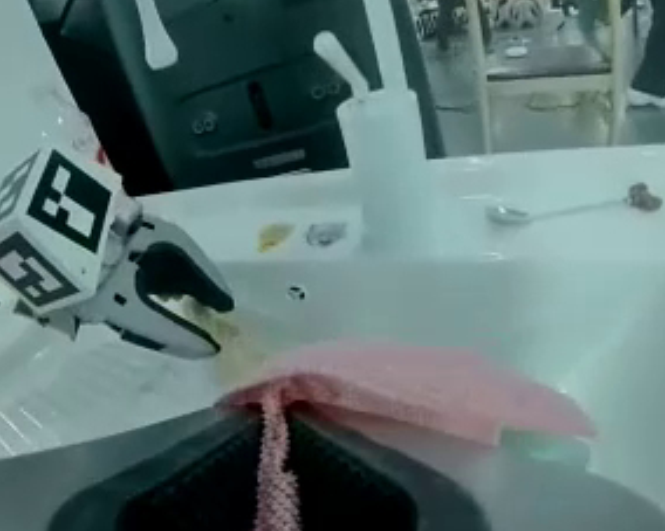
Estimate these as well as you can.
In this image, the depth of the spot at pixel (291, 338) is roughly 36 cm.
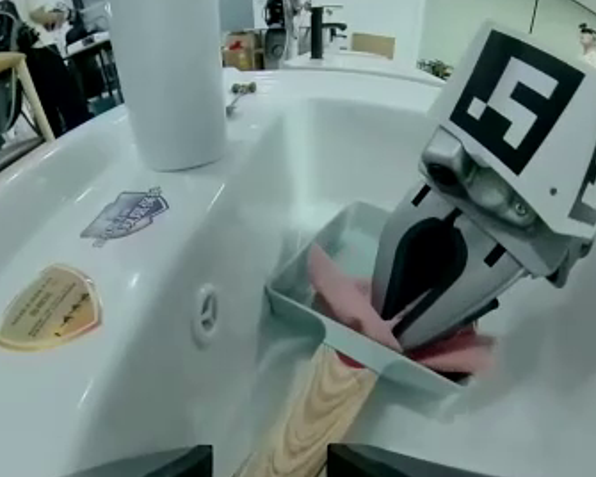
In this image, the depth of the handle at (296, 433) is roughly 9 cm.
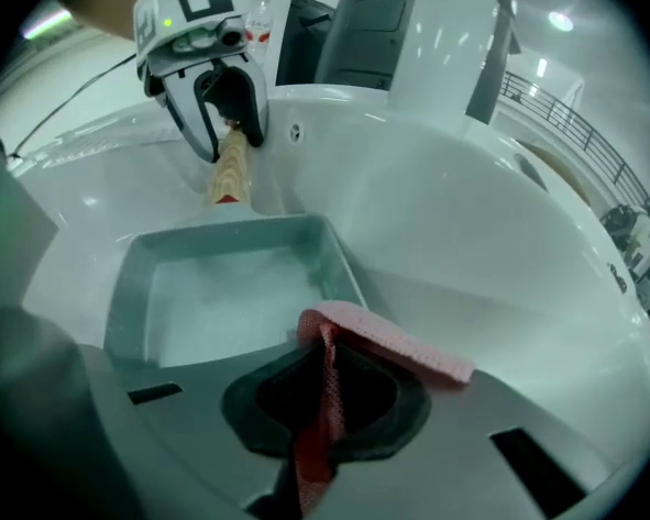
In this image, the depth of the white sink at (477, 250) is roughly 6 cm.
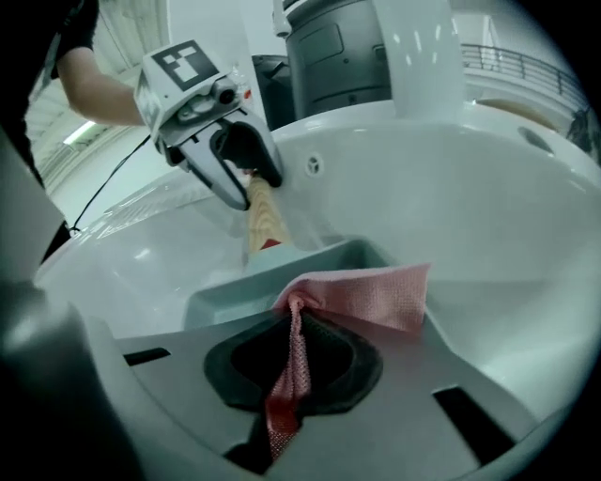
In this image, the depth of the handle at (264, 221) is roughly 13 cm.
